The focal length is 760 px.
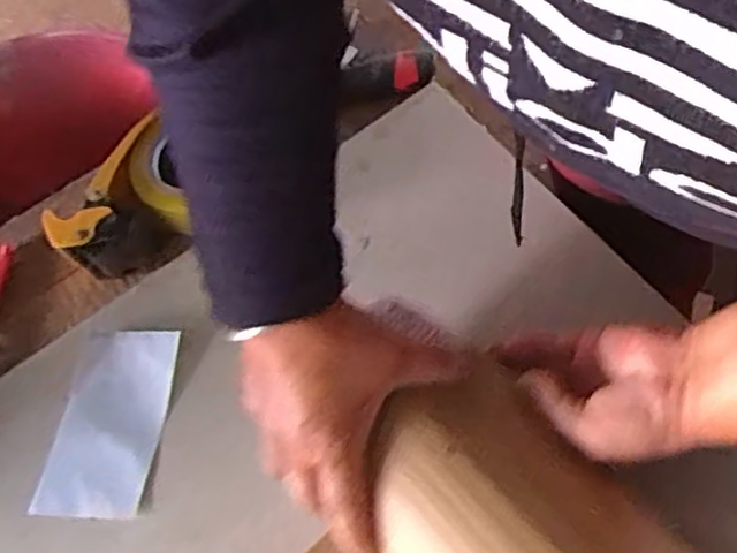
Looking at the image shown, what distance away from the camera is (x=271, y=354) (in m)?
0.420

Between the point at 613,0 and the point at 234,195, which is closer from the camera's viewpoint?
the point at 613,0

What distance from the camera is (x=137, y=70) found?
127.5cm

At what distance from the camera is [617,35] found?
197 mm

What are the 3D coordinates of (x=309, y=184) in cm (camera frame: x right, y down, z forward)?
(-2.7, -4.7, 39.1)

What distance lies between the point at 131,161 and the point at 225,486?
0.904ft

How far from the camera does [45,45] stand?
1.132m

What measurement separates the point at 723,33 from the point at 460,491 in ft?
1.006

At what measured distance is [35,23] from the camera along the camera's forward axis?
210.6 centimetres

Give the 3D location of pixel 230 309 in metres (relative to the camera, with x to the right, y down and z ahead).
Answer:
(-0.065, 0.014, 0.402)

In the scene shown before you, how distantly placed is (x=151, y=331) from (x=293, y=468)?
0.226 m

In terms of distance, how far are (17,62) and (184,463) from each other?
0.720 m

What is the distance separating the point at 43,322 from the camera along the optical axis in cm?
67.8

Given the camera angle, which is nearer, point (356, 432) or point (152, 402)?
point (356, 432)

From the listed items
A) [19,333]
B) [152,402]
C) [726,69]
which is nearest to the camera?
[726,69]

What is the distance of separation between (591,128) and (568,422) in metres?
0.237

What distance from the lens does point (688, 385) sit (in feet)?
1.301

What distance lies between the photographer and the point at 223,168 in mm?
370

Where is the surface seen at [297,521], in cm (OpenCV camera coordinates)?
(-4.1, 16.2, 55.1)

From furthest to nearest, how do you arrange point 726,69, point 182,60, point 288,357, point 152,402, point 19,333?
point 19,333, point 152,402, point 288,357, point 182,60, point 726,69

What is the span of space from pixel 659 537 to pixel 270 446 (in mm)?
226

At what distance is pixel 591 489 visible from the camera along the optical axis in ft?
1.414

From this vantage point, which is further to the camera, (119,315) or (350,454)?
(119,315)
